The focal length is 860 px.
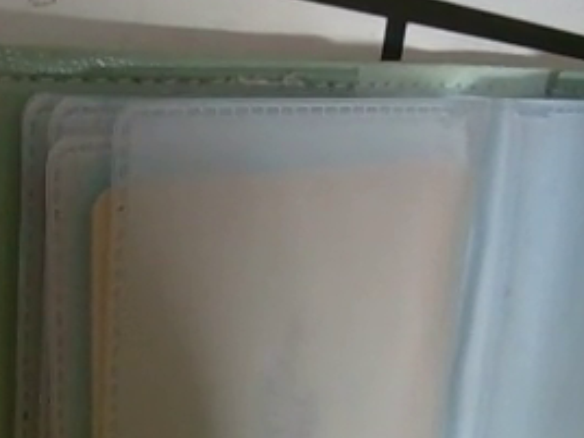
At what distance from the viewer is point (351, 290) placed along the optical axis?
11.1cm

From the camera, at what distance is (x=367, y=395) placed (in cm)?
11.7

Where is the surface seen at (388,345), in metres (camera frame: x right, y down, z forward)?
(0.013, 0.017, 0.117)

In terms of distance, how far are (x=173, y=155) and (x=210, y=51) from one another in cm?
1.7

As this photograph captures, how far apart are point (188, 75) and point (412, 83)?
1.37 inches

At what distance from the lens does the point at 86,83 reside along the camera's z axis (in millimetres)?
89

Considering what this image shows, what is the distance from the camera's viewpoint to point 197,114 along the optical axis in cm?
9.1

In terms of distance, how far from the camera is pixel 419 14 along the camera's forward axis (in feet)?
0.40

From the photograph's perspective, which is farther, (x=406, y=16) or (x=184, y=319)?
(x=406, y=16)

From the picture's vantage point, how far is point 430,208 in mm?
118

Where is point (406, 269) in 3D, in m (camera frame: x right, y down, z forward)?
(0.015, 0.007, 0.117)

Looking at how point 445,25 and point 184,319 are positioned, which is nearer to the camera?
point 184,319

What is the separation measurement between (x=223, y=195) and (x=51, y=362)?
0.03m

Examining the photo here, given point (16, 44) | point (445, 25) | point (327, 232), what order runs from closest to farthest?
point (16, 44) < point (327, 232) < point (445, 25)

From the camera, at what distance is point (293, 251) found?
10.3 cm

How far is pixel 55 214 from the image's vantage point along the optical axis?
83 mm

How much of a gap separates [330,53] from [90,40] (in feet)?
0.11

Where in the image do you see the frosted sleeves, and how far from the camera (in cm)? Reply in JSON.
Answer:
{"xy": [277, 380], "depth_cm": 10.5}
